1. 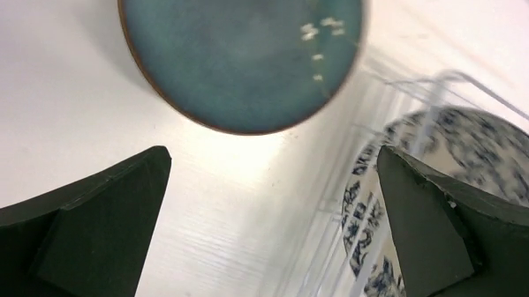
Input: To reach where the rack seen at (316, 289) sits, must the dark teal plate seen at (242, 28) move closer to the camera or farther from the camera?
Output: farther
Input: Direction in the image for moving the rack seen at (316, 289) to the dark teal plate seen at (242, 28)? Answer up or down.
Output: up
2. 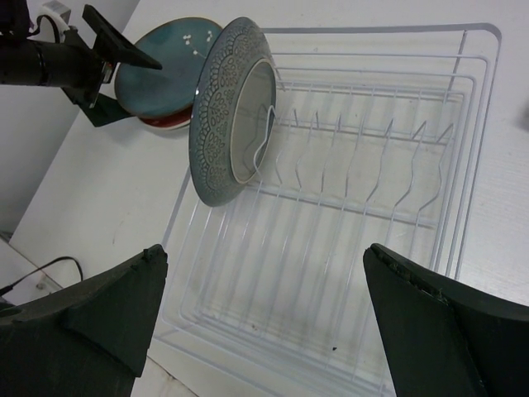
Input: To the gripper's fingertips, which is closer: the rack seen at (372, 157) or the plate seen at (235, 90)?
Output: the plate
